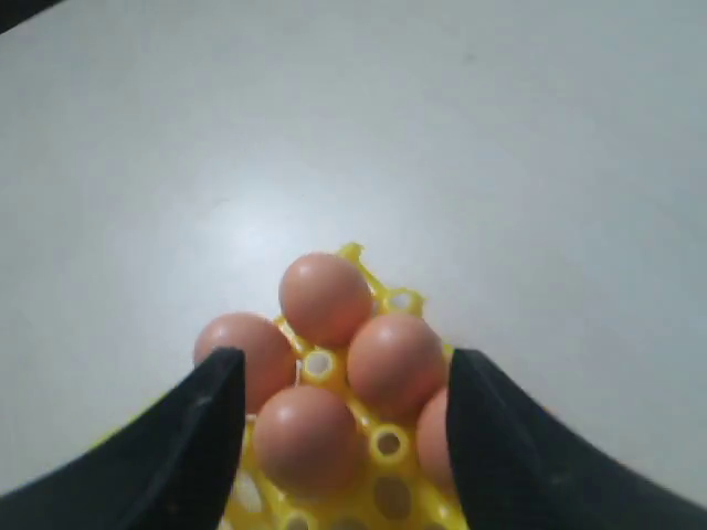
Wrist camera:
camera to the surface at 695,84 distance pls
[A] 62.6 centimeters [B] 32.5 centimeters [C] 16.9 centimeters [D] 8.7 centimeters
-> B
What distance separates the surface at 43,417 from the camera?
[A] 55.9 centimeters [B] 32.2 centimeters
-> B
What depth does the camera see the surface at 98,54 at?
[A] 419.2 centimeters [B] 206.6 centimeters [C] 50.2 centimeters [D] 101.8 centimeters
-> C
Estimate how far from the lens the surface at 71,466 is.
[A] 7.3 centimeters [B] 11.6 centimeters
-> A
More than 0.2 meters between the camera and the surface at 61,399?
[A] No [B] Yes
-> B
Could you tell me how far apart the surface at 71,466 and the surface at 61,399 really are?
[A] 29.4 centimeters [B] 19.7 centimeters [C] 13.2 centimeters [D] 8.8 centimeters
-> A
